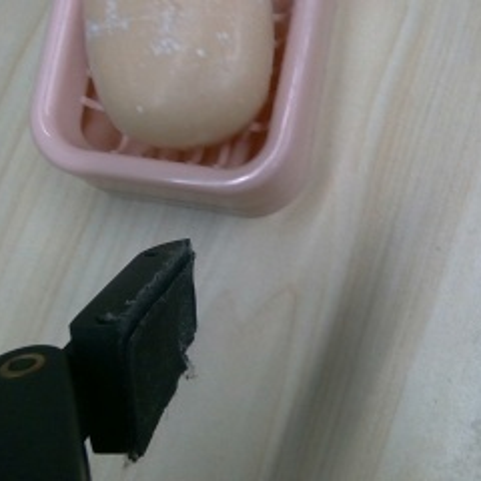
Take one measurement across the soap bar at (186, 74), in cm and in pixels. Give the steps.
Actual size ≈ 5.2 cm
Edge pixels: (91, 74), (269, 74)
Apparent size = 269 - 91 = 178 px
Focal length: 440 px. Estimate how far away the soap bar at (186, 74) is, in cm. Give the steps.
Depth = focal length * actual size / apparent size = 440 * 5.2 / 178 = 12.9 cm
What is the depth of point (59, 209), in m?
0.165
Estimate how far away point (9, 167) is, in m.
0.169
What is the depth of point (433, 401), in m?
0.148
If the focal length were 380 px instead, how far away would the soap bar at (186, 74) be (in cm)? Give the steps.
Depth = focal length * actual size / apparent size = 380 * 5.2 / 178 = 11.1 cm
